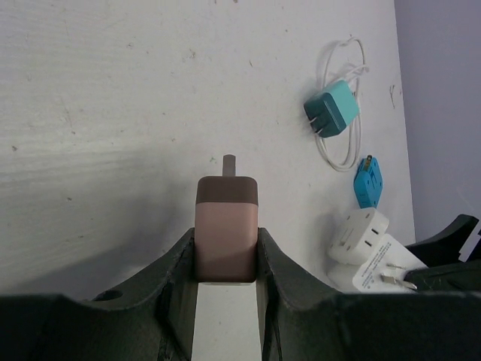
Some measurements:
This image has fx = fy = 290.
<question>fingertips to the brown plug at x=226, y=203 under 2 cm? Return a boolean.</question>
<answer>False</answer>
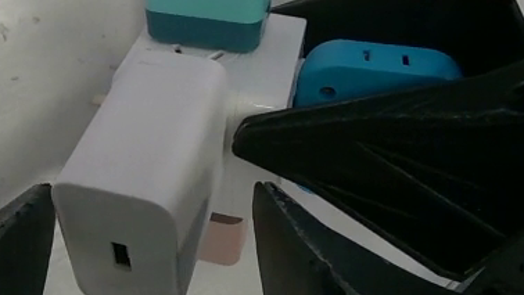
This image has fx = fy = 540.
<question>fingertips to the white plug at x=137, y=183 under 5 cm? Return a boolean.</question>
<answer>True</answer>
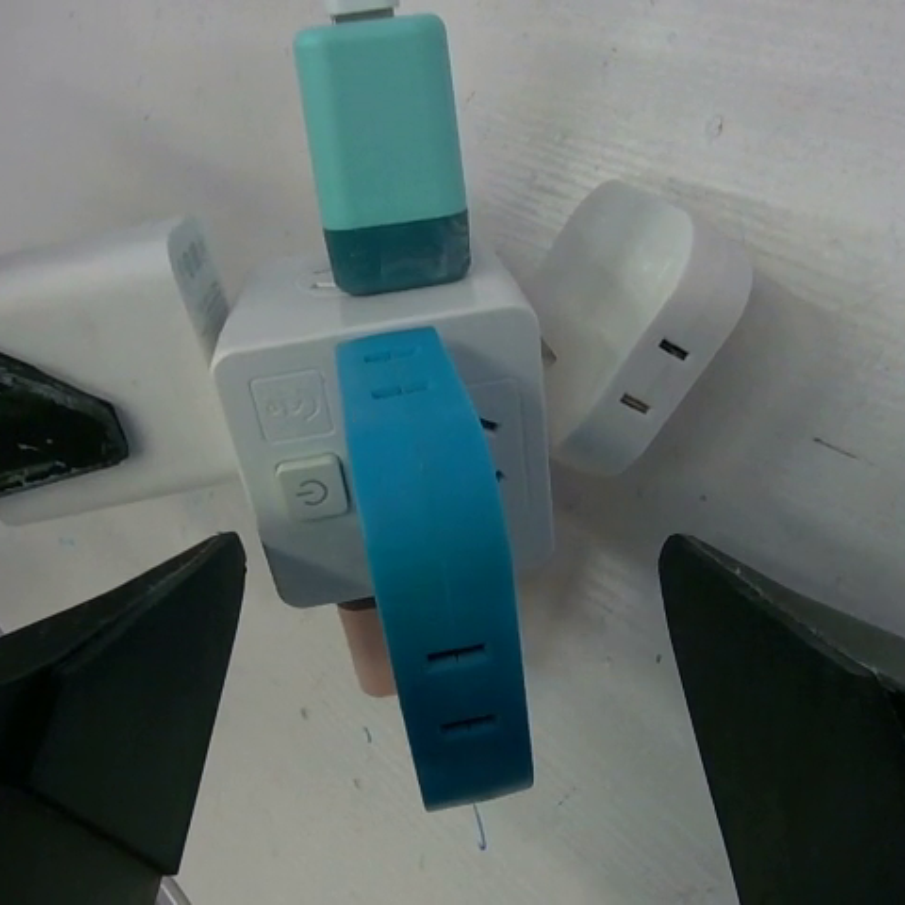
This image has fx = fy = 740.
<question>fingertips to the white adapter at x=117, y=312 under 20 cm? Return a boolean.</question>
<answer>True</answer>
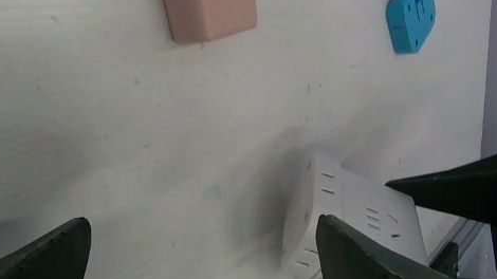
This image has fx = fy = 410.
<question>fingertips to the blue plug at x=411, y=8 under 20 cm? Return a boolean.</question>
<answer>False</answer>
